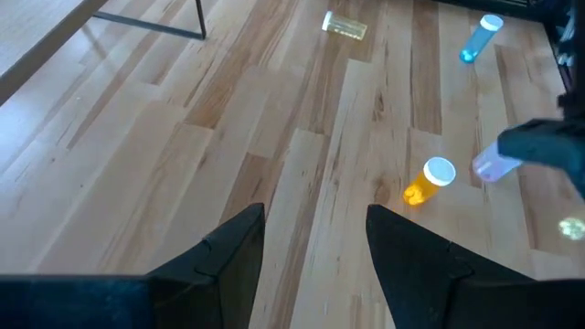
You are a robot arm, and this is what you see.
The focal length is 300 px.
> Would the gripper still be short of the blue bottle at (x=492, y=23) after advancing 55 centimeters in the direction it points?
No
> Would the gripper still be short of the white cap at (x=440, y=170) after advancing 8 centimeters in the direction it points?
Yes
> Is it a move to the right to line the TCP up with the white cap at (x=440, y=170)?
Yes
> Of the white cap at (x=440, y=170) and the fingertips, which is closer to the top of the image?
The white cap at (x=440, y=170) is closer to the top edge than the fingertips.
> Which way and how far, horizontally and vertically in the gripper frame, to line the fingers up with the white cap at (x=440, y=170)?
The sideways and vertical offset from the gripper's axis to the white cap at (x=440, y=170) is 0.119 meters to the right and 0.037 meters down.
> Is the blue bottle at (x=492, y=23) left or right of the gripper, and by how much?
Roughly 0.249 meters to the right for the blue bottle at (x=492, y=23).
